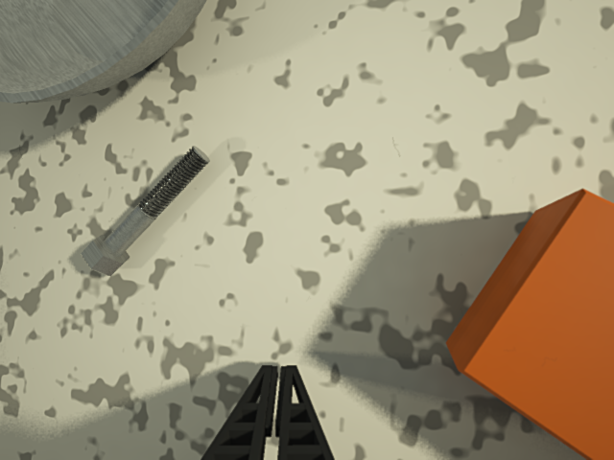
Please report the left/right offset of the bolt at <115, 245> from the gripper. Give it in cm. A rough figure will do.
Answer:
left: 6
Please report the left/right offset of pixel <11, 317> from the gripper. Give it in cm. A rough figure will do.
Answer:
left: 11
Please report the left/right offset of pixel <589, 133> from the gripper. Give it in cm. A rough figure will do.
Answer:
right: 9
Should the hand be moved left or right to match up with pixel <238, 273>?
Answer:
left
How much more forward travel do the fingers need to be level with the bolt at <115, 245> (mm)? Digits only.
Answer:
29
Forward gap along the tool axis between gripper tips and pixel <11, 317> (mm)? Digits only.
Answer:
38
